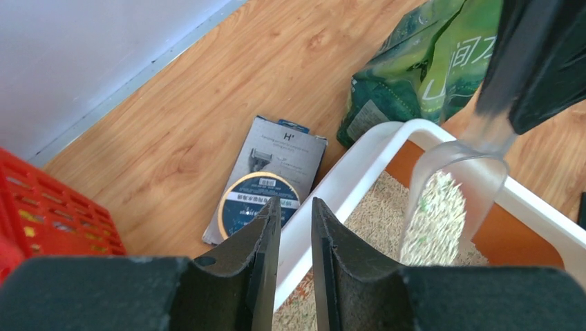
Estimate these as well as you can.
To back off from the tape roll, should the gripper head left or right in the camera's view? Right.
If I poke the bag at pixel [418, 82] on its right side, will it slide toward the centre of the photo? Yes.
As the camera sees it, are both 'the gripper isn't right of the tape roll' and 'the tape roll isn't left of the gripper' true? No.
